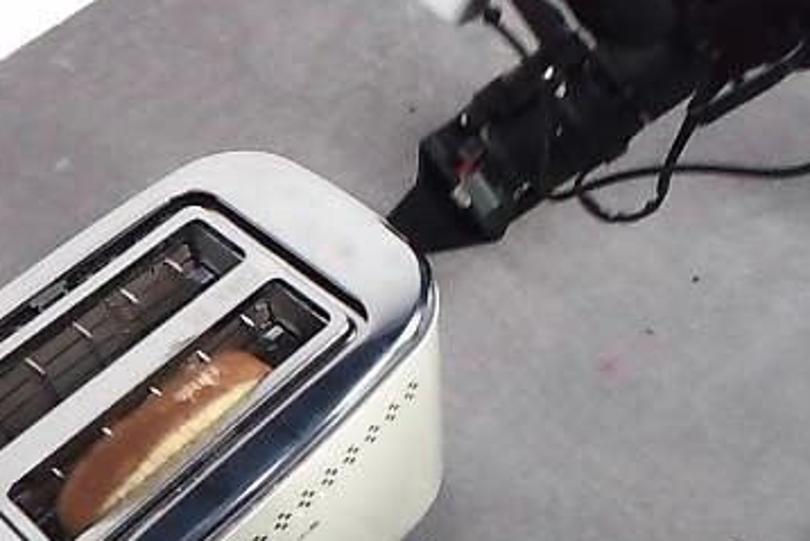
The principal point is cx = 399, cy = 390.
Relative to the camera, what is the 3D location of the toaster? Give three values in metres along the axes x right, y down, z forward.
(-0.060, 0.056, 0.392)
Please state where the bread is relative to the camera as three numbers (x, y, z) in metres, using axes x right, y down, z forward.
(-0.077, 0.000, 0.408)
